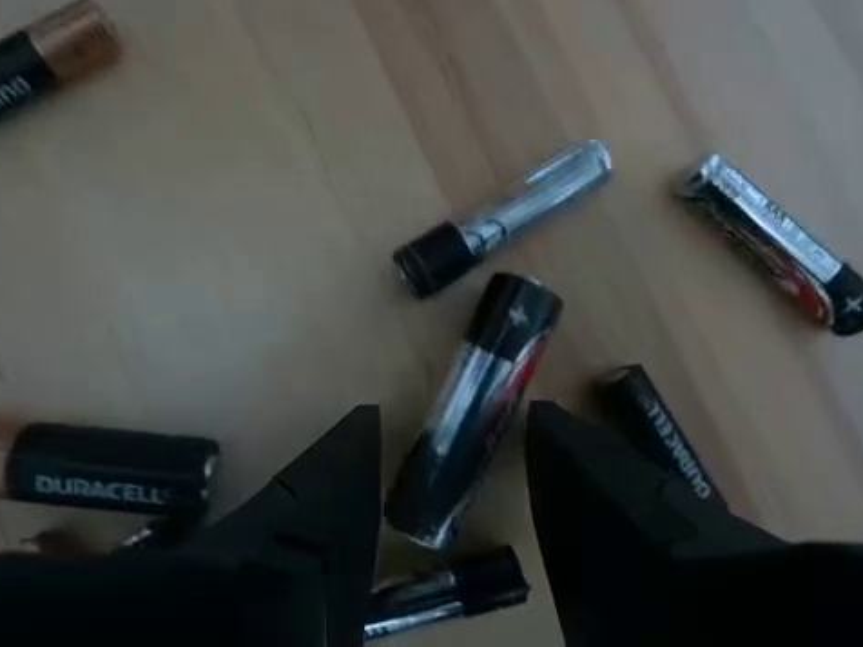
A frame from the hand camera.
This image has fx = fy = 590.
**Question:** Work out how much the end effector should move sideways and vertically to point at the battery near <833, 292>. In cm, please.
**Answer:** 7.1 centimetres to the right, 2.4 centimetres up

